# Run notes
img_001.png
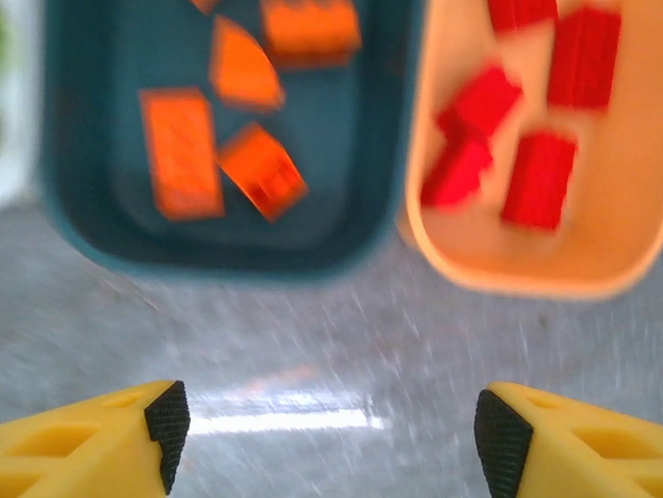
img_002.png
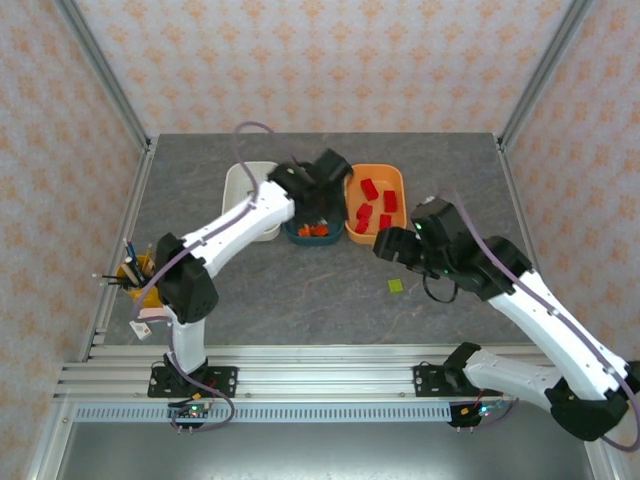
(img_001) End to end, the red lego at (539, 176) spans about 2.4 inches.
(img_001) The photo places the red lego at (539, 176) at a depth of 10.3 inches.
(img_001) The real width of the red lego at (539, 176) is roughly 1.4 inches.
